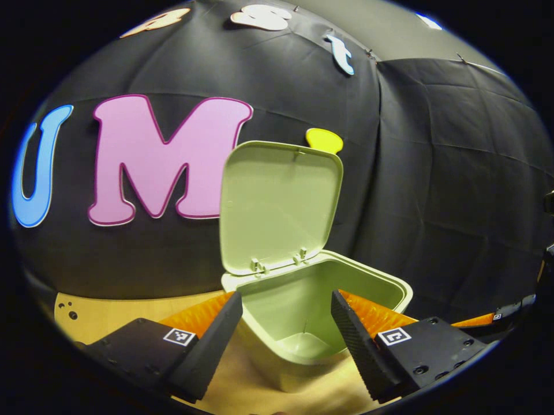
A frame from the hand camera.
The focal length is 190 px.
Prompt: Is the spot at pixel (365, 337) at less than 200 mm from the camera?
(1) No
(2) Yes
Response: 2

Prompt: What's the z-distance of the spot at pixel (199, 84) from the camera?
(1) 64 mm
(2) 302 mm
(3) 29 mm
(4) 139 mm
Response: 2

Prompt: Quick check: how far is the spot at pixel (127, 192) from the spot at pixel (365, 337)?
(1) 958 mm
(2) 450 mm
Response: 2

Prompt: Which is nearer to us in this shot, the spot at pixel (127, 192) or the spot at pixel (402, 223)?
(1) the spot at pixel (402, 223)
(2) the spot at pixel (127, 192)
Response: 2

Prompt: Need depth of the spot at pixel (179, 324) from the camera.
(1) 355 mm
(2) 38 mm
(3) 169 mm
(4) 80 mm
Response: 4

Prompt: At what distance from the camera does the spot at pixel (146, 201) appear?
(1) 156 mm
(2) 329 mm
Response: 2

